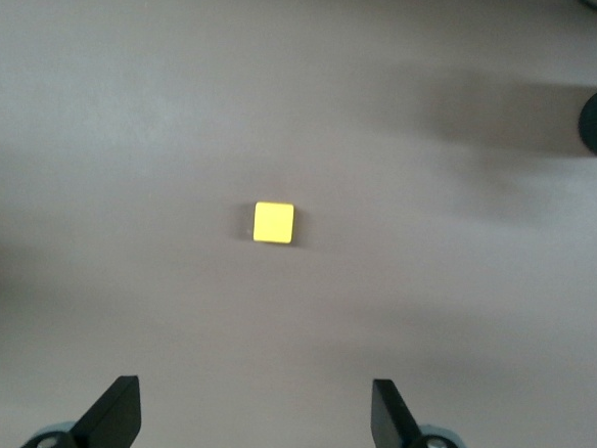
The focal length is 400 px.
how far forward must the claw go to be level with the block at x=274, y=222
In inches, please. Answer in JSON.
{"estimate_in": 14.4}
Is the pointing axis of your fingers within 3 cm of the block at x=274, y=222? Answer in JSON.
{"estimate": false}
